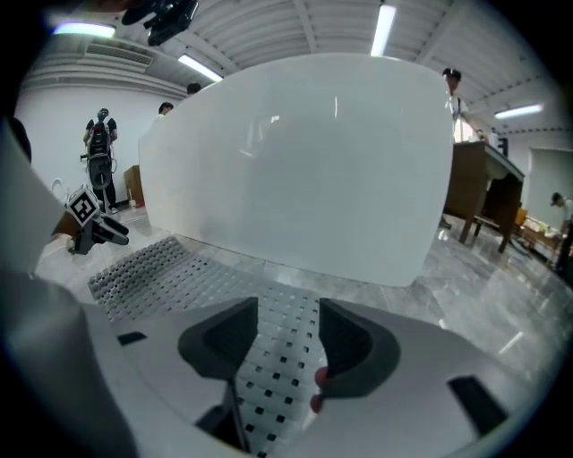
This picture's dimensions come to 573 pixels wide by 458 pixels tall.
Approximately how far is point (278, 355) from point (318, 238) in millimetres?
251

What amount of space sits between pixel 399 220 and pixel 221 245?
52.5 centimetres

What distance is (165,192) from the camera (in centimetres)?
47.8

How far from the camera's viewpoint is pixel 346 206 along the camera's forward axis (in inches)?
11.00

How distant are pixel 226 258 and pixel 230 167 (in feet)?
0.892

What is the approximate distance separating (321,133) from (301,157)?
0.221 ft

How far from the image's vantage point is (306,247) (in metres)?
0.342

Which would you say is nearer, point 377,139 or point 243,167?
point 377,139

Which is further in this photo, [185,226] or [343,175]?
[185,226]

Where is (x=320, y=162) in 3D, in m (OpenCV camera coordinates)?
(0.067, -0.142, 0.266)

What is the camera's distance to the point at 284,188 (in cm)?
31.1

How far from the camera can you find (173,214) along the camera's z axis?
50.6 centimetres

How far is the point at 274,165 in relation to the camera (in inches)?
11.79

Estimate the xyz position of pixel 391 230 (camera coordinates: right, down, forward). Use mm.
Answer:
(232, 2, 262)

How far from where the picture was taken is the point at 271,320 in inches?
8.66

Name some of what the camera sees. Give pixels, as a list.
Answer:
- wooden desk [480,193]

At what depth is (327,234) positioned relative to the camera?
0.315m

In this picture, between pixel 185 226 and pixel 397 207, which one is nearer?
pixel 397 207
